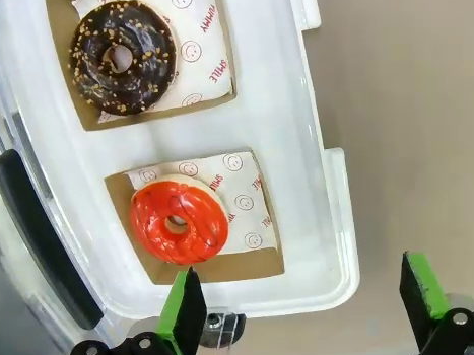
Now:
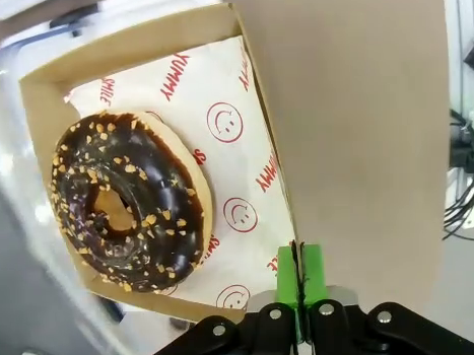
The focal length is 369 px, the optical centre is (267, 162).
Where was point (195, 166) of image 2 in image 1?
moved
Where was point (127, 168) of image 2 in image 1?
moved
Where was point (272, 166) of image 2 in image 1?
moved
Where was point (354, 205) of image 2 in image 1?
[460, 150]
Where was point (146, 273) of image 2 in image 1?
moved
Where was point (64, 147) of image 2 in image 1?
moved
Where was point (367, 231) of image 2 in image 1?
out of view
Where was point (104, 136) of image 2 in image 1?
moved
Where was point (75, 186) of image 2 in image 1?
moved
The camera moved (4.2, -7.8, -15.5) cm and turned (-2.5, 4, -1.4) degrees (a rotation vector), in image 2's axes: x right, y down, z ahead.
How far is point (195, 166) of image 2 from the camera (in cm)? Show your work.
Match in image 1: it moved, so can't triangulate
Estimated depth ≈ 14.7 cm
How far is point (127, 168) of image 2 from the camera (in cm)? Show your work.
Match in image 1: it moved, so can't triangulate
Estimated depth ≈ 14.0 cm
